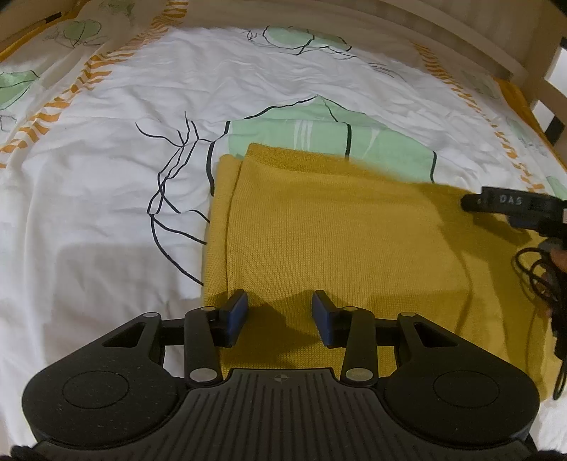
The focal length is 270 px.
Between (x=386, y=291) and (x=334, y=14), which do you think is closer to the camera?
(x=386, y=291)

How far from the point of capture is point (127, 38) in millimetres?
434

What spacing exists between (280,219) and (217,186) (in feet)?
0.186

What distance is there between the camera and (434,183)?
0.252 meters

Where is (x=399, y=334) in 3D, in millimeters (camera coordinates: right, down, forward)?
(43, 35, 85)

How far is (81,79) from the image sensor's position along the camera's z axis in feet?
1.013

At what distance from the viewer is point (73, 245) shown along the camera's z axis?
0.148 m

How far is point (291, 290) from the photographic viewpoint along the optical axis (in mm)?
155

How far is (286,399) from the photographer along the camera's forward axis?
54 millimetres

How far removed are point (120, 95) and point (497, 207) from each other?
439 millimetres

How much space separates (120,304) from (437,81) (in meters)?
0.745

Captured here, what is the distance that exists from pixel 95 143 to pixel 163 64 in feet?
0.755

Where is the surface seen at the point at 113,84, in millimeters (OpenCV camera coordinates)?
(-257, -235, 296)

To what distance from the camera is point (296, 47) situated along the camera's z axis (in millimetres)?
468

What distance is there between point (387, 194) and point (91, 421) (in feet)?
0.774

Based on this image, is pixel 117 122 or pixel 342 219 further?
pixel 117 122

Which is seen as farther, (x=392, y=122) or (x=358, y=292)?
(x=392, y=122)

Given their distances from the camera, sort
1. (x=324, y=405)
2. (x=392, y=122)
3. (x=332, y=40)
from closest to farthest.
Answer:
(x=324, y=405), (x=392, y=122), (x=332, y=40)

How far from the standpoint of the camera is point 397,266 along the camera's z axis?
17.3cm

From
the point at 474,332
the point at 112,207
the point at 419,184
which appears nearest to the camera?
the point at 474,332

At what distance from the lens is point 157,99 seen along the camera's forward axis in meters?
0.280

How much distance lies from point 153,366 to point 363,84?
0.462 meters

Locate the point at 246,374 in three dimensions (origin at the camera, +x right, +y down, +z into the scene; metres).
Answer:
(-0.009, 0.036, 0.063)
